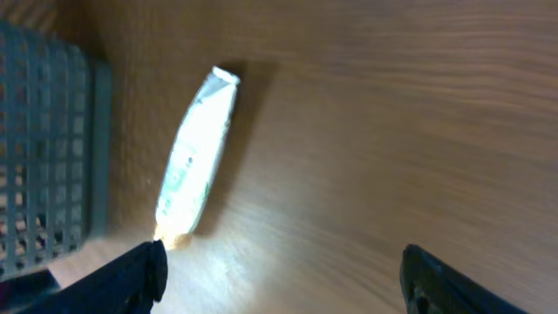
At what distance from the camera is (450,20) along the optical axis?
0.193 metres

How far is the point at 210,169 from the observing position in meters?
0.304

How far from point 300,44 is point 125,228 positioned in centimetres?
40.7

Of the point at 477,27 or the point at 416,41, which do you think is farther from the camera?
the point at 416,41

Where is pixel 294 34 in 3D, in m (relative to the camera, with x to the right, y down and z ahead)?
(0.017, -0.115, 0.267)

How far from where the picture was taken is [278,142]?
0.920ft

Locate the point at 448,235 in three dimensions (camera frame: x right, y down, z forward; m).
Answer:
(0.121, 0.055, 0.197)

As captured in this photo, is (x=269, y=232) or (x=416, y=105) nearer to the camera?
(x=416, y=105)

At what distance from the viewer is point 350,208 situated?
0.238 m

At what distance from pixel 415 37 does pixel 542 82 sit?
81 millimetres

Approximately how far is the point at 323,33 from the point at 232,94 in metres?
0.102

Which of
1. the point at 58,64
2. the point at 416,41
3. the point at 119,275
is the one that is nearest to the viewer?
the point at 119,275

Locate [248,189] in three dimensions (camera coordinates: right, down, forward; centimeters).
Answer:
(-3.1, 3.6, 30.6)

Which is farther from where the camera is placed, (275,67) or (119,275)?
(275,67)

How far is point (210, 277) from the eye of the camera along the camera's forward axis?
1.134 ft

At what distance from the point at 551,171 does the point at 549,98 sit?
0.043m

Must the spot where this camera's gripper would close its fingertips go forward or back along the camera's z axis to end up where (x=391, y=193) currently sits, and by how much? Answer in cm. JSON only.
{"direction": "forward", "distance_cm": 12.4}

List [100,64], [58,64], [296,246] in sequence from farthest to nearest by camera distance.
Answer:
[100,64]
[58,64]
[296,246]

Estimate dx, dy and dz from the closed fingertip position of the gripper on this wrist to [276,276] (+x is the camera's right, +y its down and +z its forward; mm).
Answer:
(1, 87, 191)

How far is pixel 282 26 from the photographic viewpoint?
10.83 inches

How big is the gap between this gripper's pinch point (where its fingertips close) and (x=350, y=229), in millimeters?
159

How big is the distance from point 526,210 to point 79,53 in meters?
0.573

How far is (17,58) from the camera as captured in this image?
14.53 inches

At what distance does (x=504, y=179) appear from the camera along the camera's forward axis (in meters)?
0.178

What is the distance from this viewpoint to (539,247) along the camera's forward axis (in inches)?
6.66

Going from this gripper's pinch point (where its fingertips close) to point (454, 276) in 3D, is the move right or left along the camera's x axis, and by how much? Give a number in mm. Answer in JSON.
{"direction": "right", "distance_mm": 45}

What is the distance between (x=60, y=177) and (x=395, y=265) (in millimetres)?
481
